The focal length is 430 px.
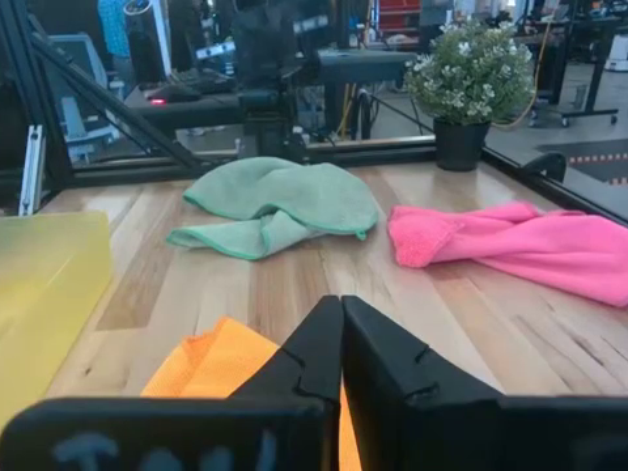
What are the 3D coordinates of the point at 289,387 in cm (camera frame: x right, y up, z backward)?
(-0.4, -2.2, -6.1)

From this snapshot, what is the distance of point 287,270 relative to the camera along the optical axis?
0.442m

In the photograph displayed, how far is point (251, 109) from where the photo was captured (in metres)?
0.689

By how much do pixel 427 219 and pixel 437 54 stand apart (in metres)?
0.306

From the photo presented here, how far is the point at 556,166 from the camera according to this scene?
2.094ft

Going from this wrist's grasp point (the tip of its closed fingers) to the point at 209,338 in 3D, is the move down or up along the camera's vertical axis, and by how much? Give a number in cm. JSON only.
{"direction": "down", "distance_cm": 6.0}

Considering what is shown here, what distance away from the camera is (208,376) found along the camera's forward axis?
290mm

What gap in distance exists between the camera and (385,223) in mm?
536

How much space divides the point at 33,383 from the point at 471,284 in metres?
0.367

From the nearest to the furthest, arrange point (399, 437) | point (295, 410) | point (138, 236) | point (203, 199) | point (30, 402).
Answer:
point (295, 410) < point (399, 437) < point (30, 402) < point (138, 236) < point (203, 199)

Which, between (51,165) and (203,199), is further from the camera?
(51,165)

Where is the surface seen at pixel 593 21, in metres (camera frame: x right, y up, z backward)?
(2.554, 1.959, -3.953)

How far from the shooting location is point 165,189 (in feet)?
2.254

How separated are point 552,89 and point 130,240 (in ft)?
15.200

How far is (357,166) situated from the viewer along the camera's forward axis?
0.751 meters

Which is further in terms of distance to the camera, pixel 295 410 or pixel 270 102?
pixel 270 102

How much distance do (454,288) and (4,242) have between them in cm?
45.7

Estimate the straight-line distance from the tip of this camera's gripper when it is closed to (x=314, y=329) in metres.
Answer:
0.026

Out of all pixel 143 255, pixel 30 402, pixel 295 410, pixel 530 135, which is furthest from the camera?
pixel 530 135

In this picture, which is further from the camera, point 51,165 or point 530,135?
point 530,135

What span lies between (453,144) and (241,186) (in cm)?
34.3

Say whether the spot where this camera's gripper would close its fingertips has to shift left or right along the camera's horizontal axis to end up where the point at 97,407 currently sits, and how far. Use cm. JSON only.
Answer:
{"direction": "left", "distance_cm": 2.5}

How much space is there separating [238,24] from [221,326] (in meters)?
0.379

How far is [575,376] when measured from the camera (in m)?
0.298

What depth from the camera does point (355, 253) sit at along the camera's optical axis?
0.469m

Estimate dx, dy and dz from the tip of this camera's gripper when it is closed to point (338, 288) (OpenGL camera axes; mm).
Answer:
(16, -31, -299)

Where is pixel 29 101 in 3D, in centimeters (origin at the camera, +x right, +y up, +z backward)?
(-44.8, 21.1, -64.9)
